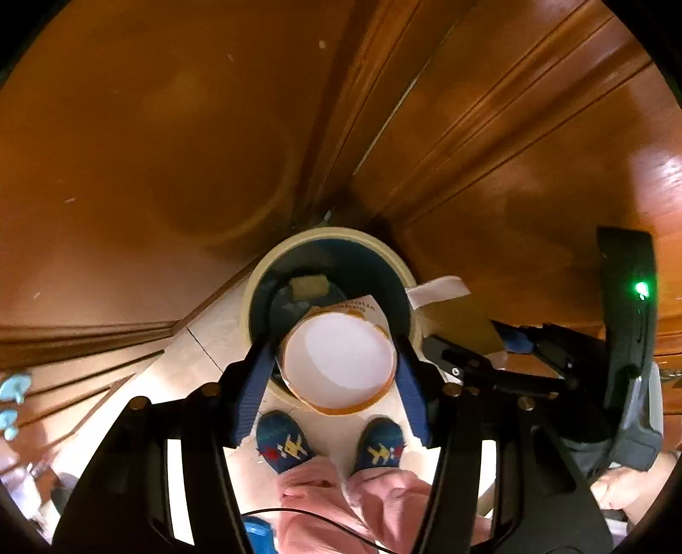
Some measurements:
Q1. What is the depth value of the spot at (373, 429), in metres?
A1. 0.521 metres.

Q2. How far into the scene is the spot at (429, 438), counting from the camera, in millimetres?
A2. 62 millimetres.

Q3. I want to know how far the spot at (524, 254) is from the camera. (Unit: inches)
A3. 7.9 inches.

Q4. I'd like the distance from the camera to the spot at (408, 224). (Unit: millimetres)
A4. 328 millimetres.

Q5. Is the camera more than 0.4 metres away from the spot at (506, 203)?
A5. No.

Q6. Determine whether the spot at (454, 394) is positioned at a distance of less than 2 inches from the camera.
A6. No.

